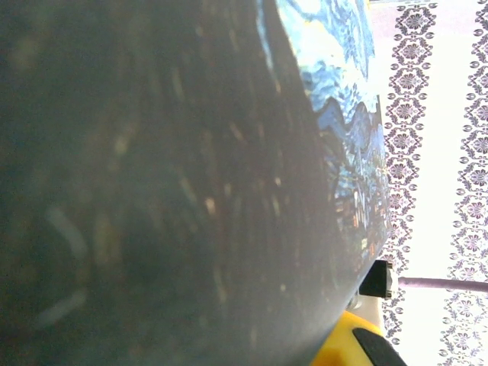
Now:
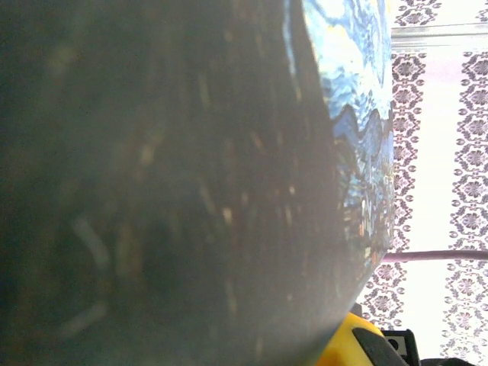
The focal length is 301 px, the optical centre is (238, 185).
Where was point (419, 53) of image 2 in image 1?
[430, 3]
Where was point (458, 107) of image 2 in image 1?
[469, 60]
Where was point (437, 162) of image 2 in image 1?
[444, 119]
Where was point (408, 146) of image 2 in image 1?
[415, 104]
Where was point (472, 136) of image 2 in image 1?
[483, 90]
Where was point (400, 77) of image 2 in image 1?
[409, 30]
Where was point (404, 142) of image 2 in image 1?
[411, 99]
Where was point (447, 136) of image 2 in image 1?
[456, 92]
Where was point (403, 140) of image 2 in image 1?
[410, 98]
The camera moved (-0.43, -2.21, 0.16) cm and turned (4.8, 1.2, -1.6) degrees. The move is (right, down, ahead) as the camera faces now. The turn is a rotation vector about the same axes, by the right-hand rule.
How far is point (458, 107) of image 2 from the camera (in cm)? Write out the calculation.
Match in image 1: (469, 60)
Lens distortion: small
Without the rotation = (469, 60) rotated by (-4.8, -1.2, 1.6) degrees = (456, 96)
Shift in y = 96 − 107 = -11 px
Pixels from centre = 96 − 185 = -89 px
Depth = (focal length × move down − pixels from centre × move ahead) / shift = (301 × (-2.21) − (-89) × 0.16) / (-11) = (-665.21 − (-14.24)) / (-11) = -650.97 / (-11) = 59.2 cm
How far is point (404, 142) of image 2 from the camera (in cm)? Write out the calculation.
Match in image 1: (411, 99)
Lens distortion: small
Without the rotation = (411, 99) rotated by (-4.8, -1.2, 1.6) degrees = (401, 131)
Shift in y = 131 − 142 = -11 px
Pixels from centre = 131 − 185 = -54 px
Depth = (focal length × move down − pixels from centre × move ahead) / shift = (301 × (-2.21) − (-54) × 0.16) / (-11) = (-665.21 − (-8.64)) / (-11) = -656.57 / (-11) = 59.7 cm
